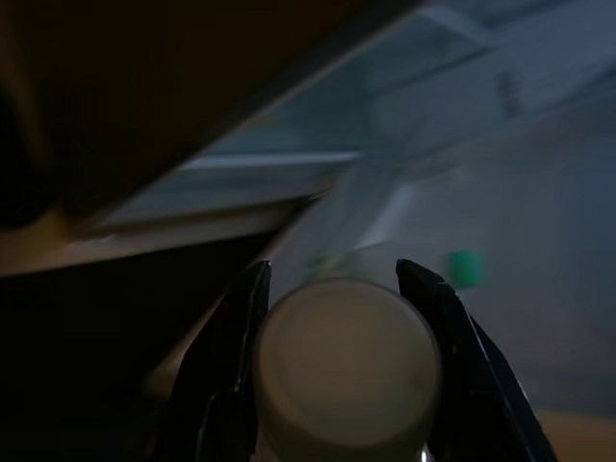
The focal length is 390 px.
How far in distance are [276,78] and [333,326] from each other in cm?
18.9

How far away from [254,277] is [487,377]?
5.3 centimetres

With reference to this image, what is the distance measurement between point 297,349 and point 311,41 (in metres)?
0.18

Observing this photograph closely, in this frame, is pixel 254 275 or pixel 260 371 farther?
pixel 254 275

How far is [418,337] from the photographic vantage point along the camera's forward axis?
0.07m

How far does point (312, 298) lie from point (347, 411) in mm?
23

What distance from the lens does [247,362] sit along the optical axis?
2.83 inches

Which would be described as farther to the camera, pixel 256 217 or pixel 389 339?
pixel 256 217

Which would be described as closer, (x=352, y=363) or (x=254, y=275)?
(x=352, y=363)

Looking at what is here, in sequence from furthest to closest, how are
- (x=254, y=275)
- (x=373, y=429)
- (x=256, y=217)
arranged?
(x=256, y=217), (x=254, y=275), (x=373, y=429)

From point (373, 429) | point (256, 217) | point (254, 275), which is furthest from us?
point (256, 217)

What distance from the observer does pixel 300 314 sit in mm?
77

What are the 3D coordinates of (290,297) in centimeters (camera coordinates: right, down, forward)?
(-0.4, 1.3, 8.0)

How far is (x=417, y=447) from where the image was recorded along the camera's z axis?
0.07 m

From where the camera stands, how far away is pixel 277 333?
74 millimetres

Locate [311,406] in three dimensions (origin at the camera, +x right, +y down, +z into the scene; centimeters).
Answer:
(0.0, 2.9, 6.5)

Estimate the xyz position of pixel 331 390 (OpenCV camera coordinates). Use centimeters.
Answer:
(0.4, 2.7, 6.6)

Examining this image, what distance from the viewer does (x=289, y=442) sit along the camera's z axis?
0.07m

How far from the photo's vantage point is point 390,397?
6.5cm

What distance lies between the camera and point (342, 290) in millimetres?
79

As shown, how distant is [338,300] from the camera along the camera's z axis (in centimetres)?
7.8
